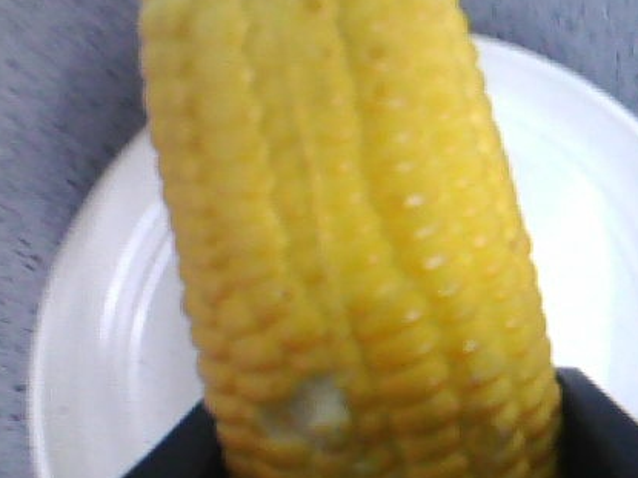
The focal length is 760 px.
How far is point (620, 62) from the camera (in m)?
0.249
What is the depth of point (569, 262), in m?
0.234
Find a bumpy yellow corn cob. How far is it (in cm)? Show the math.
Location: (363, 300)
Endpoints: (185, 297), (523, 231)
Size in the image = sqrt((523 - 185)**2 + (297 - 231)**2) = 344 px
True size ~ 4.3 cm
Distance from the camera = focal length * true size / size in the image = 760 * 4.3 / 344 = 9.5 cm
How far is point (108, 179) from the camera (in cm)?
21.1
